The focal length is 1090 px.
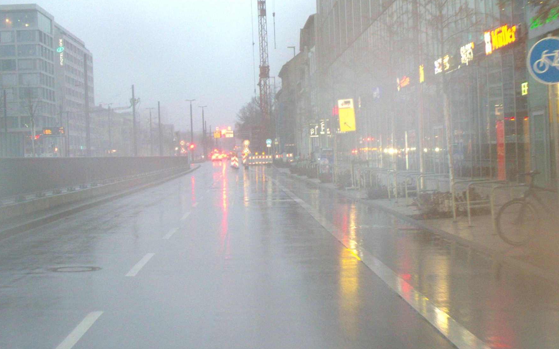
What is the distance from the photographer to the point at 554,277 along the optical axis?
13737 mm

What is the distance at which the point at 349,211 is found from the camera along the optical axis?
140 feet

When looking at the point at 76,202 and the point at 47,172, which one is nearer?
the point at 47,172

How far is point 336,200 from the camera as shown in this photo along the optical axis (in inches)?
1676

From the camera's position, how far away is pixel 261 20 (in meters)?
42.2

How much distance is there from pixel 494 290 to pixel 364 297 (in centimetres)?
2875

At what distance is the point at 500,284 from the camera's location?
549 inches

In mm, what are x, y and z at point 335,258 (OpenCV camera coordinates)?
(2191, 3298, 42555)

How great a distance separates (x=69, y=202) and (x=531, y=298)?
1582 cm

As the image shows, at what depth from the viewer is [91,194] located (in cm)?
3322

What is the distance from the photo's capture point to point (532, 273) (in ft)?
45.5

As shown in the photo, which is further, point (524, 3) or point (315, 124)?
point (315, 124)

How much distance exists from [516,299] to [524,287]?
195 mm

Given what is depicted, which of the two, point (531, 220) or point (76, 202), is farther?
point (76, 202)

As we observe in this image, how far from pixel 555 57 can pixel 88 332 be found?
7.29 meters

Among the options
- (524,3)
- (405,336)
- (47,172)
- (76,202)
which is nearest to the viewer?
(524,3)

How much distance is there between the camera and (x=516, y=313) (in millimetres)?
13790

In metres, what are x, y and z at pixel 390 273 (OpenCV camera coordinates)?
(4.33, 3.85, 42.32)

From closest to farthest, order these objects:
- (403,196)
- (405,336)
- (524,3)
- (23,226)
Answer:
(524,3)
(23,226)
(403,196)
(405,336)

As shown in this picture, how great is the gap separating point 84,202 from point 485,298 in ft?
63.7

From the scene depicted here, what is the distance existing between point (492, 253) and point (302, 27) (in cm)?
2913

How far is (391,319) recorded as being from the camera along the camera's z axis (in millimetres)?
42119

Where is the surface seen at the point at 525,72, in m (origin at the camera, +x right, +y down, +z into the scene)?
(3.15, -1.31, 13.91)
